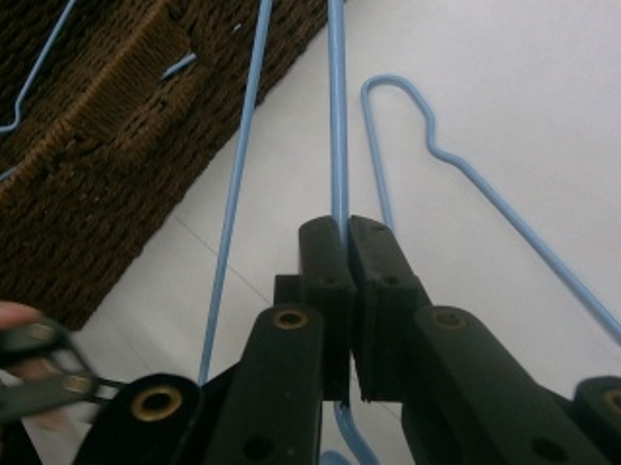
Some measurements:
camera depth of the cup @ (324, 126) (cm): not in frame
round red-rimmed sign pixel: not in the image
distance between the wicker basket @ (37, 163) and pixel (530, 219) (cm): 26.9
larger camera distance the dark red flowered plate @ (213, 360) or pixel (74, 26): not in the image
